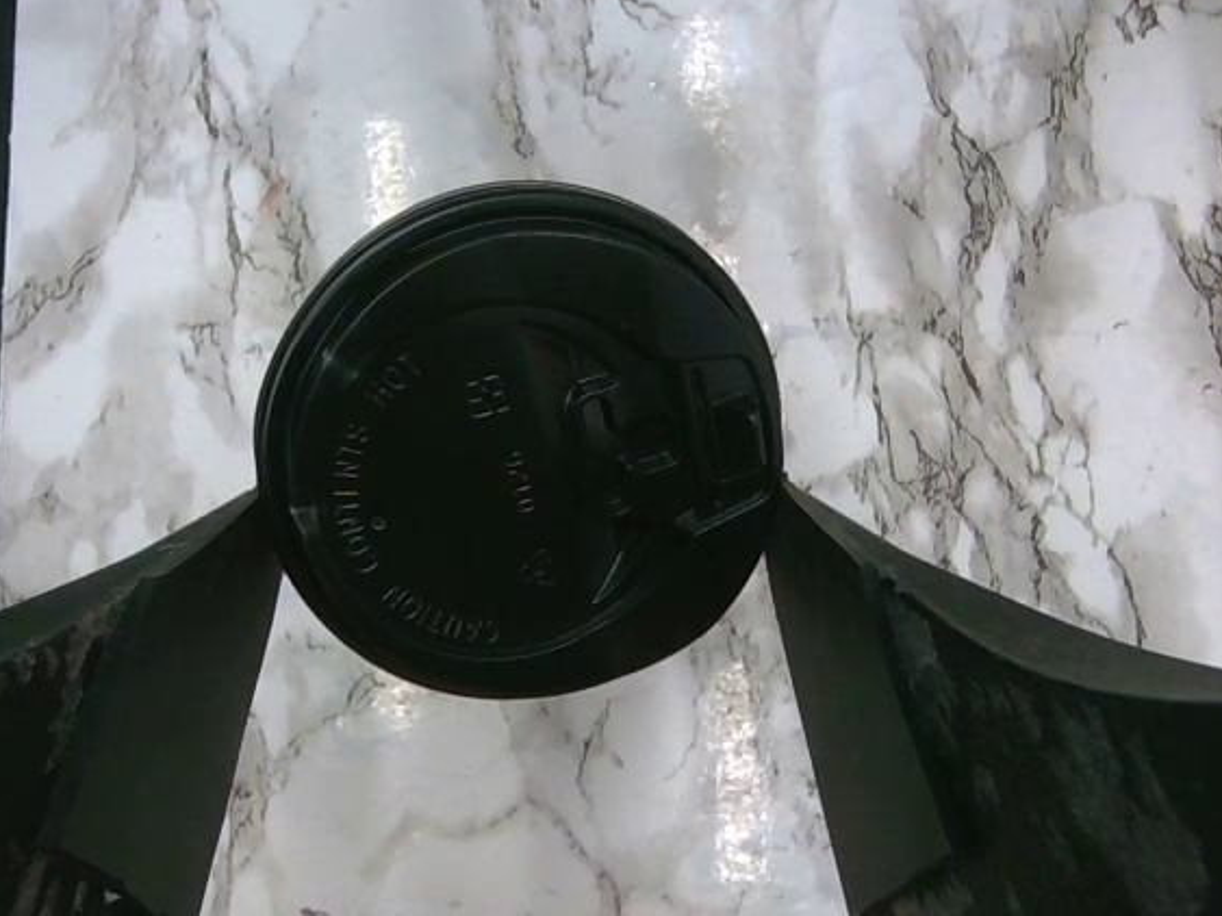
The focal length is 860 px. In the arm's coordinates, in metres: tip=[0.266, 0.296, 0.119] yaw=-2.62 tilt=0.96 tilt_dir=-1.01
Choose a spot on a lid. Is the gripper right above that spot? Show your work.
Lid: pixel (489, 374)
Where the gripper would land: (522, 512)
Offset right in the picture ≈ -0.004 m
Offset up in the picture ≈ 0.022 m
Picture right, in the arm's axes = (cos(yaw), sin(yaw)) = (cos(-2.62), sin(-2.62)) = (-0.867, -0.498)
Picture up, in the arm's axes = (-sin(yaw), cos(yaw)) = (0.498, -0.867)
Move = offset right × picture right + offset up × picture up = -0.004 × (-0.867, -0.498) + 0.022 × (0.498, -0.867) = (0.014, -0.017) m
Goal = tip + move = (0.266, 0.296) + (0.014, -0.017) = (0.280, 0.279) m
Distance to move = √(0.014² + (-0.017)²) = 0.022 m
Lined up (within 0.02 m)? 0.022 ≥ 0.02, so no
